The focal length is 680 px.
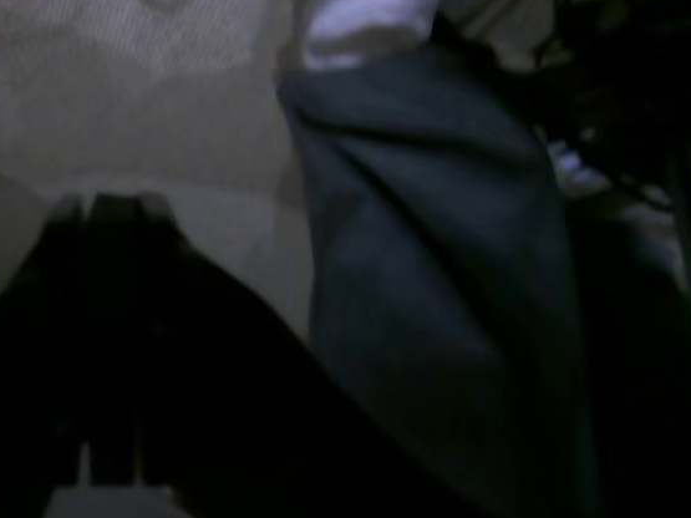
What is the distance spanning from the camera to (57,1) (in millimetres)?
597

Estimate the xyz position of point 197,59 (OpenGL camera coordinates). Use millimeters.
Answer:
(-142, 192, -647)

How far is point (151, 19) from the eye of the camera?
613 millimetres

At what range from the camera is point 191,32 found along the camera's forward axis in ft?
2.05

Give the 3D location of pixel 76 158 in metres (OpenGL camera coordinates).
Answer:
(-0.313, 0.120, -0.759)

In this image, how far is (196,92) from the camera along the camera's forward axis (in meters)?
0.68

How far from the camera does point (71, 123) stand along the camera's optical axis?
0.72 meters

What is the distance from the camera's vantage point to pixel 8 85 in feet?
2.22

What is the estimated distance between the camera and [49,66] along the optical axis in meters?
0.66

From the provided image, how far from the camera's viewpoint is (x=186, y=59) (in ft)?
2.12

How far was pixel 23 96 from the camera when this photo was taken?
2.254ft
